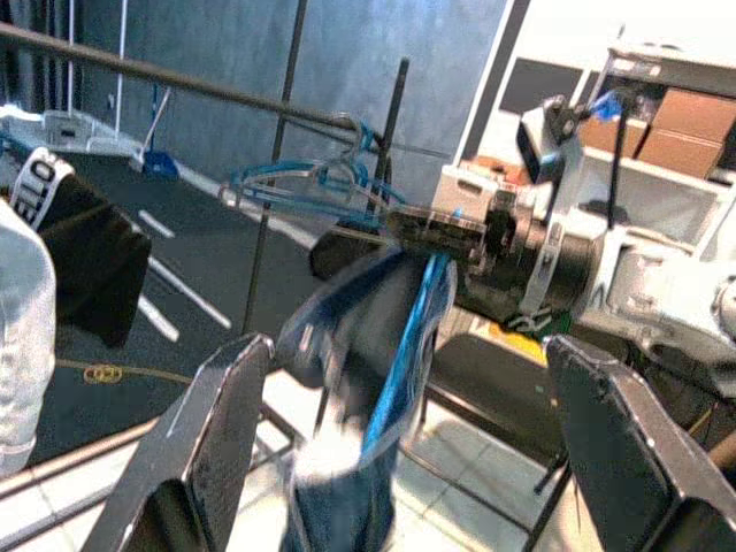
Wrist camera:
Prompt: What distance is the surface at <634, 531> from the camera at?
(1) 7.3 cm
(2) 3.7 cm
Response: 1

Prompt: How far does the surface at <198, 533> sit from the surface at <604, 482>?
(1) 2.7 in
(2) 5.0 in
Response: 1

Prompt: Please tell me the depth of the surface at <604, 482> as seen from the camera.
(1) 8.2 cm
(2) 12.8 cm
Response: 1

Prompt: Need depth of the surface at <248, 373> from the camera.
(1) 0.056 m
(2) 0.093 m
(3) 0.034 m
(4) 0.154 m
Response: 2

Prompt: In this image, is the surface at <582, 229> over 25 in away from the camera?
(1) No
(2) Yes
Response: 1

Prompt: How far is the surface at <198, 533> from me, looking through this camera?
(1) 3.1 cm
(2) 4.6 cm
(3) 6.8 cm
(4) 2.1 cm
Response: 3

